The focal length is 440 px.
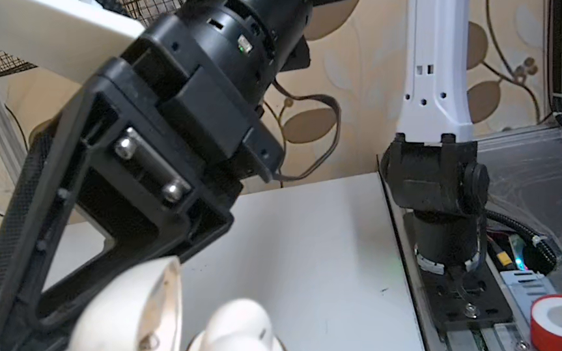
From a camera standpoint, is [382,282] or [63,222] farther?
[382,282]

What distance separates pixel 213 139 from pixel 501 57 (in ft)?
2.374

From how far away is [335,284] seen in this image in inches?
21.08

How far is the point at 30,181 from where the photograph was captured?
0.513 ft

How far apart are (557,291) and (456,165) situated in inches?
6.40

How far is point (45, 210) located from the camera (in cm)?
12.0

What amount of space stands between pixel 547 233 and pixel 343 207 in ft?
0.847

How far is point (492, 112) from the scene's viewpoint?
2.542ft

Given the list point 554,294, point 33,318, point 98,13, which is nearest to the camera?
point 33,318

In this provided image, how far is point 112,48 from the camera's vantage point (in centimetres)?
15.3

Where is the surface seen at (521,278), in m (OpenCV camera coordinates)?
(0.246, 0.099, 0.482)

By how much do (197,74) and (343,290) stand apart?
1.403 ft

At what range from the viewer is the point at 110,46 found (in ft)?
0.501

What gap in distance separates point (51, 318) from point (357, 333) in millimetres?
387

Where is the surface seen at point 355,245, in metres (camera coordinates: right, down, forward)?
(0.095, 0.087, 0.591)

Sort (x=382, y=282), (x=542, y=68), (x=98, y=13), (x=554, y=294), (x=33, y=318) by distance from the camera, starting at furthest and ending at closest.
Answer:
(x=542, y=68)
(x=382, y=282)
(x=554, y=294)
(x=98, y=13)
(x=33, y=318)

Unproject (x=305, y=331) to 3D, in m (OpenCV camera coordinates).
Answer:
(0.023, 0.158, 0.479)

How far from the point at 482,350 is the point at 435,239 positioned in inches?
4.17

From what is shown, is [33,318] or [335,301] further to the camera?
[335,301]

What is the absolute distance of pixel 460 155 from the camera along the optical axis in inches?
16.42

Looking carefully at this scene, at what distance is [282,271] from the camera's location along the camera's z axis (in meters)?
0.576

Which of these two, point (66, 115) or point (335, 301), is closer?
point (66, 115)

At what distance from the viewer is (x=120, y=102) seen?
129mm
